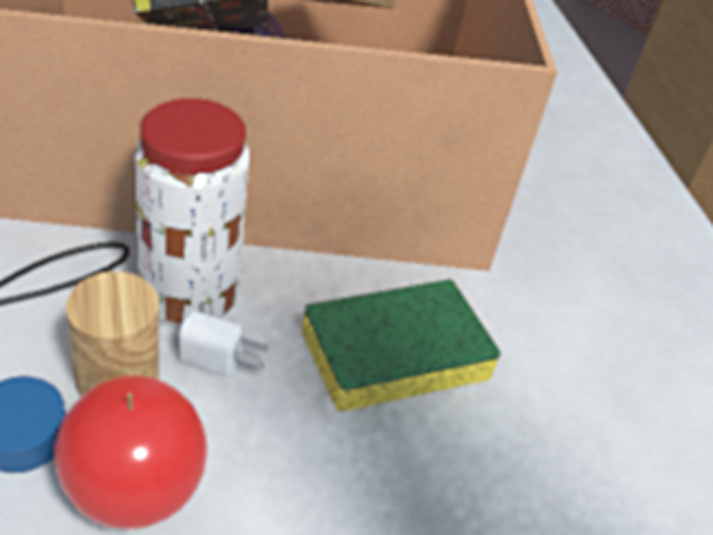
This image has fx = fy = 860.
Which is closer to the camera if you compare the point at <452, 379> and the cylinder located at <16, 423>? -> the cylinder located at <16, 423>
What's the camera's distance to the point at <487, 186>? -> roughly 60.0 centimeters
between the point at <38, 69> and the point at <344, 23> which is further from camera -> the point at <344, 23>
From the camera's point of view, is the point at <397, 155> or the point at <161, 126> farther away? -> the point at <397, 155>
